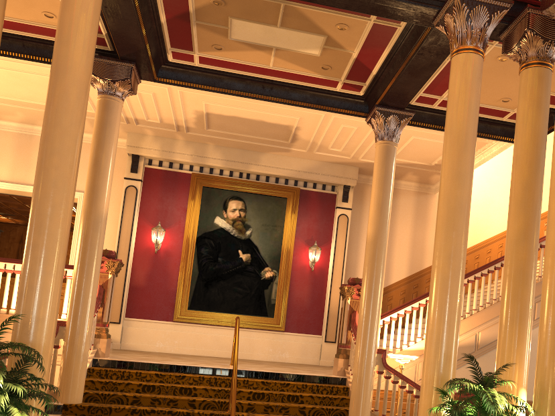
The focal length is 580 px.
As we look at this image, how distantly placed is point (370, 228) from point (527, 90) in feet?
11.4

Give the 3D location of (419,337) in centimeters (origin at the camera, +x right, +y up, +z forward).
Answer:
(262, -234, 1022)

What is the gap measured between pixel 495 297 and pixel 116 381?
22.3 feet

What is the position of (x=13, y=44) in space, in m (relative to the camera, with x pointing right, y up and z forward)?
(-3.90, 2.35, 9.62)

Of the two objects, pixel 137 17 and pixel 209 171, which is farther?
pixel 209 171

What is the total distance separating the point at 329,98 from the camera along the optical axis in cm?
995

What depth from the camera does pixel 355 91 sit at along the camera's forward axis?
32.2ft

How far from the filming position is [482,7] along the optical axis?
6345 mm

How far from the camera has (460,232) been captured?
5.94 m

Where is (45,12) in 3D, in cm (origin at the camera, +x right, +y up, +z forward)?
(-312, 257, 877)

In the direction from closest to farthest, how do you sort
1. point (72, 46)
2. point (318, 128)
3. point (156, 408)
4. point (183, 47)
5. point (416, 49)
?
point (72, 46), point (416, 49), point (156, 408), point (183, 47), point (318, 128)

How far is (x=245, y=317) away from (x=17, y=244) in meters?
9.05

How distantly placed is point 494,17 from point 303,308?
8696 millimetres

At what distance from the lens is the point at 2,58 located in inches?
425

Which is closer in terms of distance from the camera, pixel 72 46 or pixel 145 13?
pixel 72 46

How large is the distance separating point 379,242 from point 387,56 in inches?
107

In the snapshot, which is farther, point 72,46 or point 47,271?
point 72,46

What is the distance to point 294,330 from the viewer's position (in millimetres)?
13566

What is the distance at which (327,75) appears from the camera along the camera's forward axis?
9.39 m

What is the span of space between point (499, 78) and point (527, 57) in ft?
7.35

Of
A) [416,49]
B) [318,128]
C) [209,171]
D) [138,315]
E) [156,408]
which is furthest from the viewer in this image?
[209,171]

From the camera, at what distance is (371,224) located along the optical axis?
9.23 m

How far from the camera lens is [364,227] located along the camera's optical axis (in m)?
14.5
